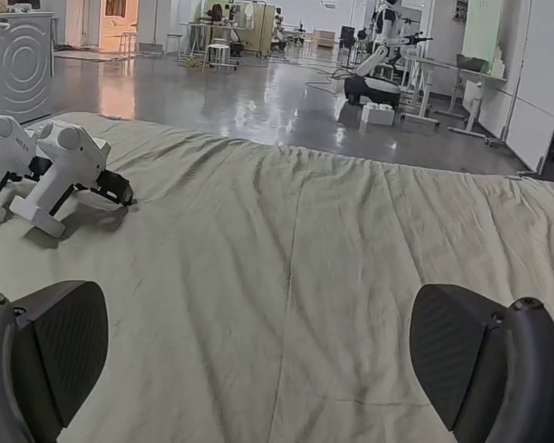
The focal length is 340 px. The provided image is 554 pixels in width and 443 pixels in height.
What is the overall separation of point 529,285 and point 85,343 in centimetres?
68.6

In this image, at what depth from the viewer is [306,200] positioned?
726 mm

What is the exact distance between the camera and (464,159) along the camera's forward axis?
265.3 centimetres

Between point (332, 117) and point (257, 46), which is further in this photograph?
point (257, 46)

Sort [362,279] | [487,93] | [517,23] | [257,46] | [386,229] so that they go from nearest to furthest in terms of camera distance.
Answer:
[362,279]
[386,229]
[517,23]
[487,93]
[257,46]

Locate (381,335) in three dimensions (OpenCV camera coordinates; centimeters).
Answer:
(13.7, 15.7, 43.3)

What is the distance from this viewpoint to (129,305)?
1.343 ft

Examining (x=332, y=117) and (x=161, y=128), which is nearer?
(x=161, y=128)

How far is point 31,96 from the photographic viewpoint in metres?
1.94

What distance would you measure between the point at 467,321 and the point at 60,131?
0.56 m

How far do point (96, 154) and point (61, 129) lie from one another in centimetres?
8.1

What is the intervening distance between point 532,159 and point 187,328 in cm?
314.8

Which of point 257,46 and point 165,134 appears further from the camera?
point 257,46

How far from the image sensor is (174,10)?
550.2 centimetres

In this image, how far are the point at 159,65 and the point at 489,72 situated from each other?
4.91m

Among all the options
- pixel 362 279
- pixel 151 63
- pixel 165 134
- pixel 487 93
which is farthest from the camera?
pixel 151 63

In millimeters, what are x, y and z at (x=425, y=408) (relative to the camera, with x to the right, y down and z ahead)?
(166, 223, 338)

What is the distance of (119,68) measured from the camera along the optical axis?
14.827ft

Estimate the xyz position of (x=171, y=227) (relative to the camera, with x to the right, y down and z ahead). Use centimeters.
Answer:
(-18.2, 1.5, 57.3)

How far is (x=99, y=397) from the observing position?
0.954ft

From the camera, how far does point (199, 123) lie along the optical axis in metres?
2.81

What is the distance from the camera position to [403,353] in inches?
16.03

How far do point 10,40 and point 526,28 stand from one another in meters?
4.49
